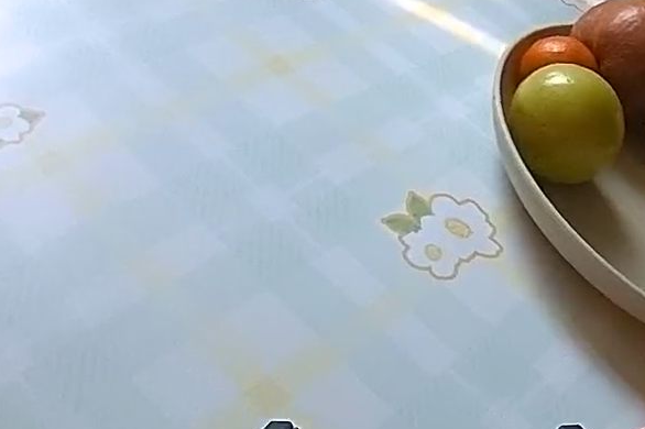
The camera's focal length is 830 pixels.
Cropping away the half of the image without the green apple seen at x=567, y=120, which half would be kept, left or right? Right
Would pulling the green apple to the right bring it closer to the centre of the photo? No
